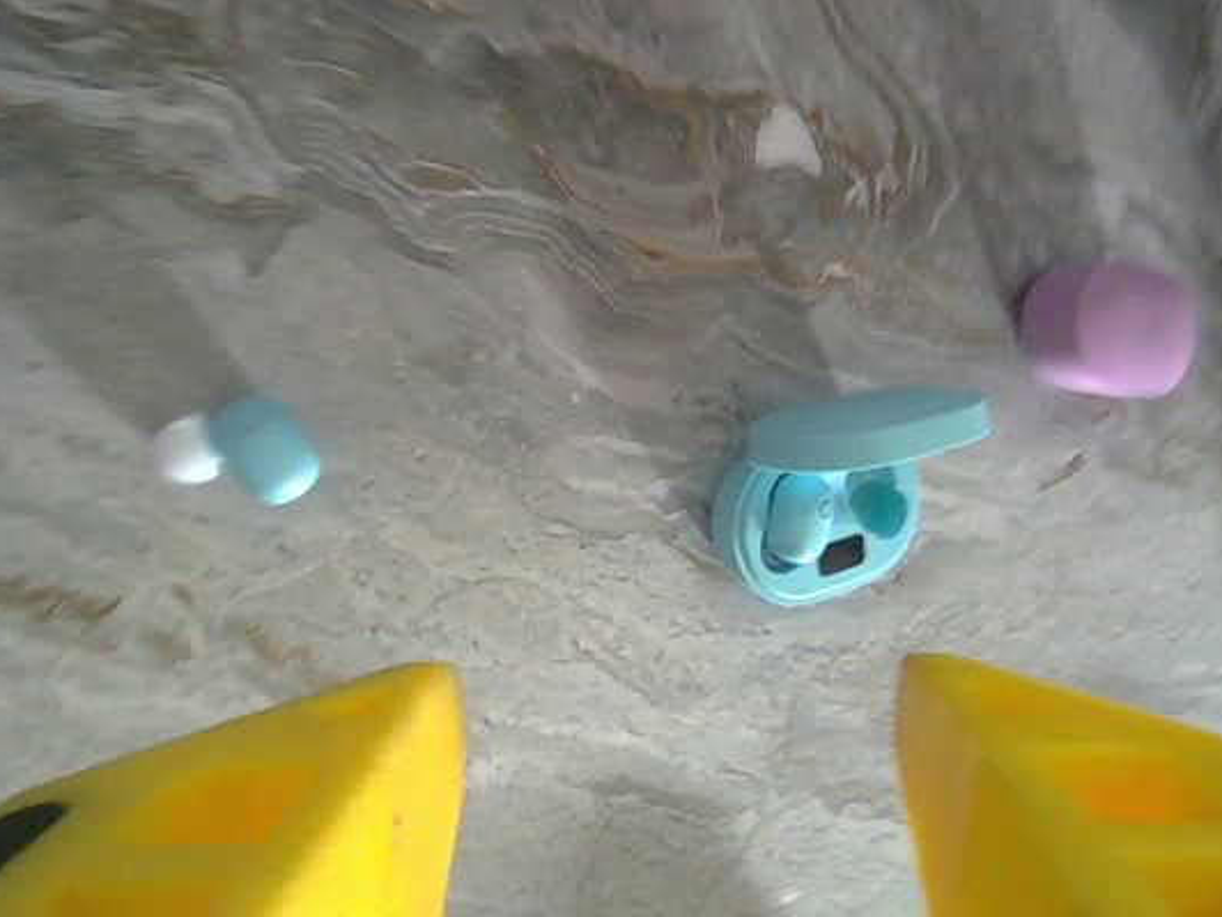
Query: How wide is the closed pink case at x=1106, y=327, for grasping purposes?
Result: About 4.1 cm, judging by the image.
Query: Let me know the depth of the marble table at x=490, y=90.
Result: About 19.8 cm.
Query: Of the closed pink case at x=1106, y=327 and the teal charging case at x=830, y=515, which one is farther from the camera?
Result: The closed pink case is farther.
